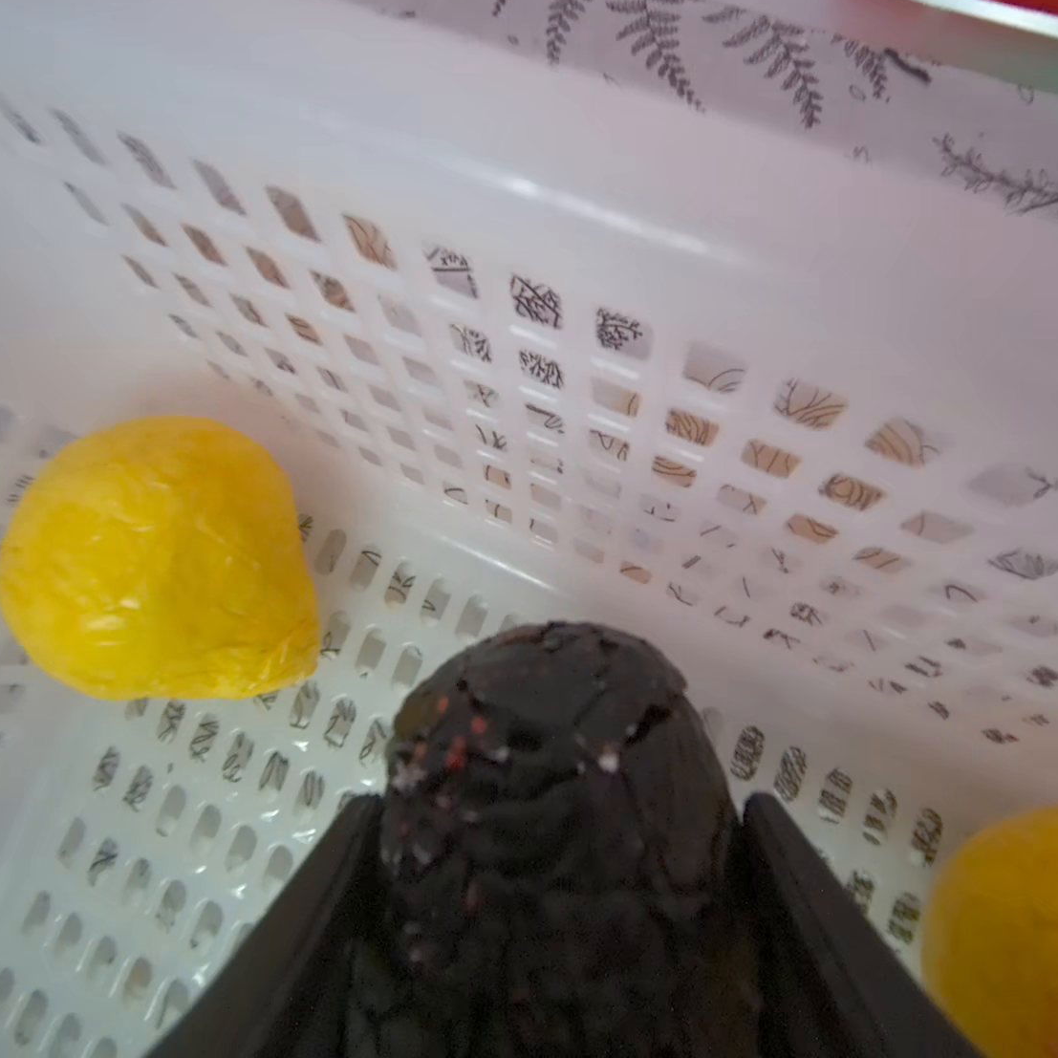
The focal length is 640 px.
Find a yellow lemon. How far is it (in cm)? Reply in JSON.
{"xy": [150, 570], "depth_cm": 10.9}
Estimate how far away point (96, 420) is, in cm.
13.6
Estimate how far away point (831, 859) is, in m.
0.136
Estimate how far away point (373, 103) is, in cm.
6.3
